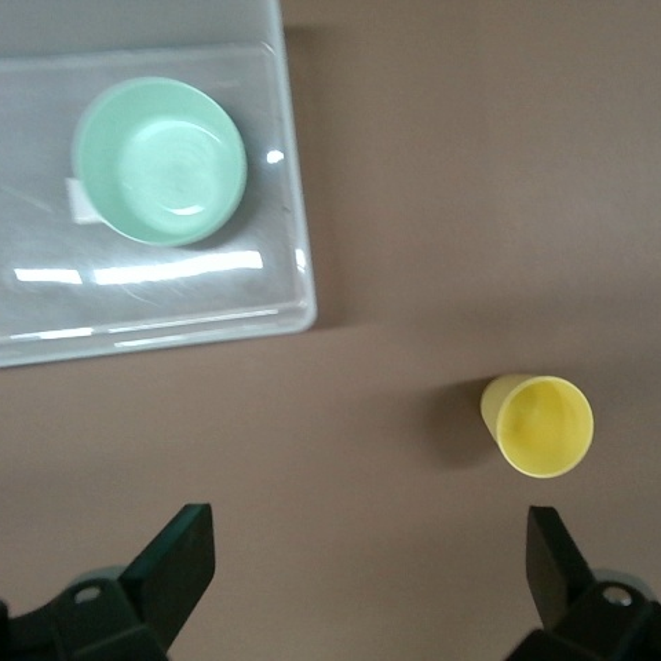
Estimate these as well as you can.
Operator: width check, the green bowl vs 180 millimeters: is it wider
Robot: No
